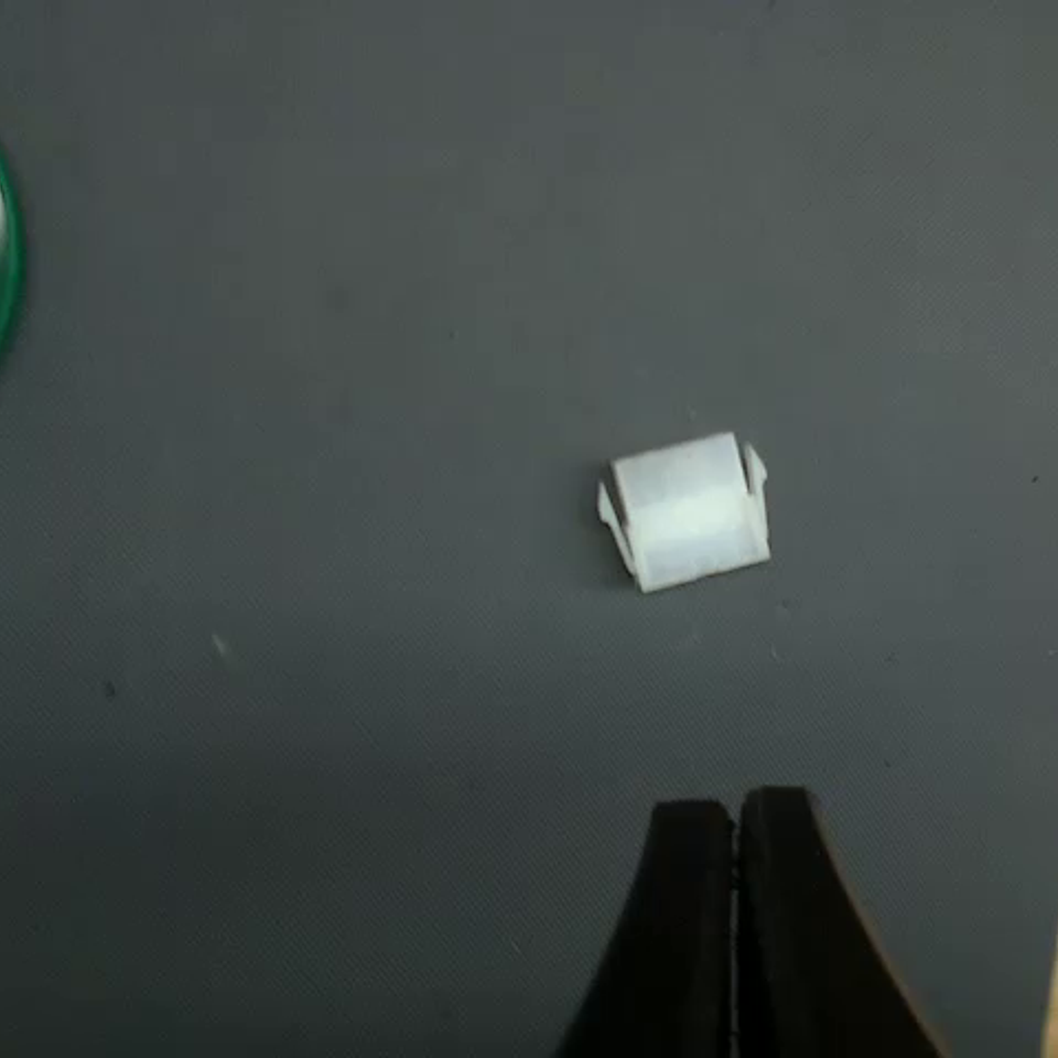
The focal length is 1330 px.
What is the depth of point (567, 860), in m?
0.255
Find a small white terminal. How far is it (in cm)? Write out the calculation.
Position in the image: (691, 514)
Edges: (612, 530), (764, 492)
Size in pixels = sqrt((764 - 612)**2 + (530 - 492)**2) = 157 px
Actual size ~ 2.9 cm
Depth = focal length * actual size / size in pixels = 1330 * 2.9 / 157 = 24.6 cm
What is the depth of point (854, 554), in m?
0.258
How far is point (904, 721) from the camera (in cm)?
26.3
